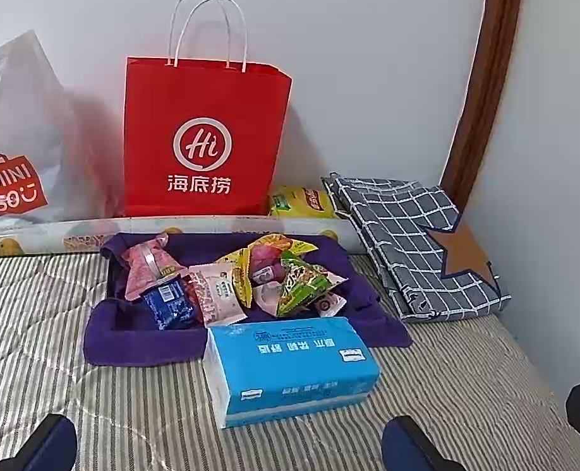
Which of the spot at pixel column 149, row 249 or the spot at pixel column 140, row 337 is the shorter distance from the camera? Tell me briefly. Going with the spot at pixel column 140, row 337.
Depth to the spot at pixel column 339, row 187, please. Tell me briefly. Looks like 0.663 meters.
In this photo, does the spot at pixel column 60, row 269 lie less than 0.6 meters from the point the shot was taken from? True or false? True
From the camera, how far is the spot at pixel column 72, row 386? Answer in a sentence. Its depth is about 0.317 meters.
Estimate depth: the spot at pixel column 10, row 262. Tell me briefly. 0.461 meters.
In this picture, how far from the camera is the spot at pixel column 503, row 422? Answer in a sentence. It's about 0.395 meters away.
